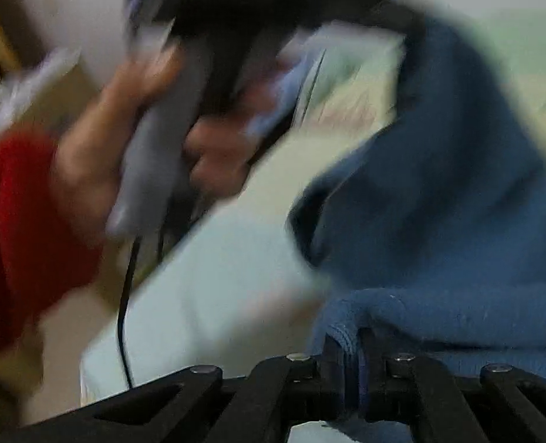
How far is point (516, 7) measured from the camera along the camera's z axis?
0.59 m

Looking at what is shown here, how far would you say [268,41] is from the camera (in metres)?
0.18

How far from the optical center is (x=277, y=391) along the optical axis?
0.08 metres

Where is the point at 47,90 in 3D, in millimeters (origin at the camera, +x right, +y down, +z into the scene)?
(-706, -394, 1176)

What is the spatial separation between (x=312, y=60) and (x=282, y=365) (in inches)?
32.17

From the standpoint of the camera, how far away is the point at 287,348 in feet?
1.13

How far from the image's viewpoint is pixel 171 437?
0.218 feet

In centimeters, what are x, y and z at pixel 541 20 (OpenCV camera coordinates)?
(42.5, -33.9, 56.2)

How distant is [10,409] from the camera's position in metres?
1.57

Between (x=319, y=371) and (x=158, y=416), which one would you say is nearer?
(x=158, y=416)

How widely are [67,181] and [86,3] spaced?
150.0 centimetres

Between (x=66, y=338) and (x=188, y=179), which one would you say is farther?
(x=66, y=338)

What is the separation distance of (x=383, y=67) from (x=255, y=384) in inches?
25.98

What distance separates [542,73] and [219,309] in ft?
1.60

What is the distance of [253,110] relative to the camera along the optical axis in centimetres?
19.2

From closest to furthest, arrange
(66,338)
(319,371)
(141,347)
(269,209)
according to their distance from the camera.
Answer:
(319,371), (141,347), (269,209), (66,338)

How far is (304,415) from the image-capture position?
0.292 ft

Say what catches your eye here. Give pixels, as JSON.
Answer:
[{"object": "blue knitted sweater", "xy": [468, 201]}]
